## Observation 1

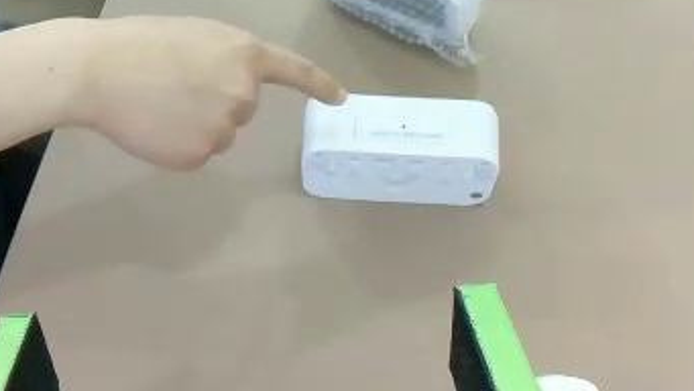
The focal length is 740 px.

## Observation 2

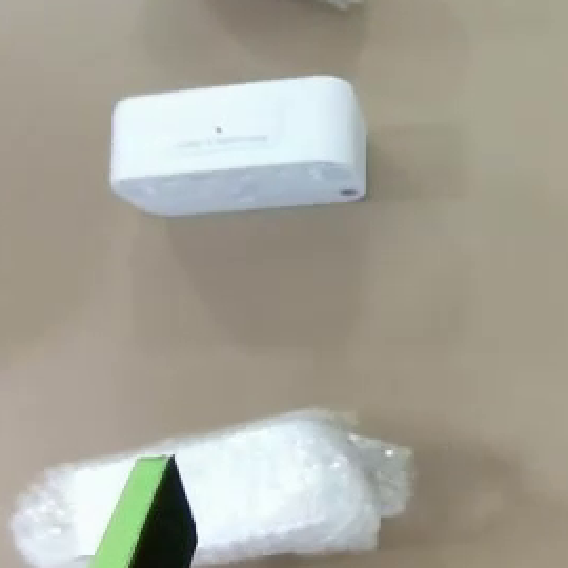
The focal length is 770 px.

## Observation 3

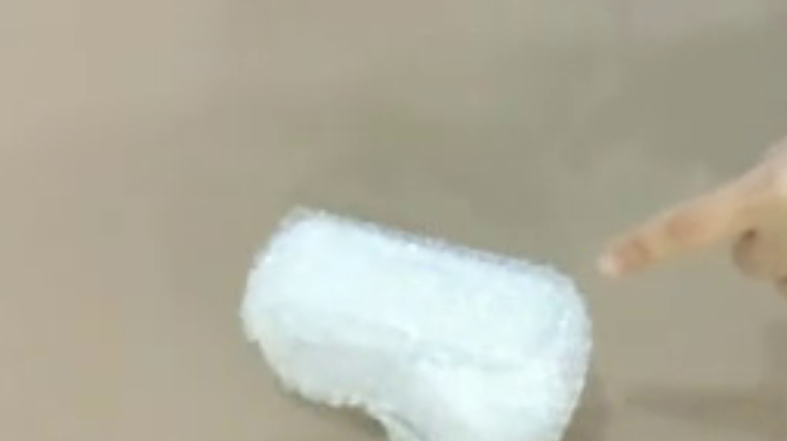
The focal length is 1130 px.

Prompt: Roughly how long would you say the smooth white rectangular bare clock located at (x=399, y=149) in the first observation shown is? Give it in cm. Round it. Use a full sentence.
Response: Tip to tip, the smooth white rectangular bare clock located at (x=399, y=149) in the first observation shown measures about 13 cm.

